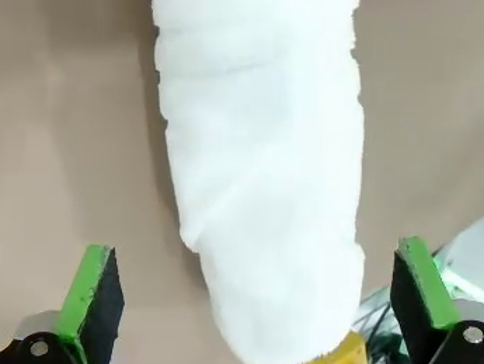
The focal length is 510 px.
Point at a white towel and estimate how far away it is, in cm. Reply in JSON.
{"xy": [257, 122], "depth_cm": 19.5}
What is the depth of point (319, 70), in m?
0.196
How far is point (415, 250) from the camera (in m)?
0.129
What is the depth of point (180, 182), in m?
0.220
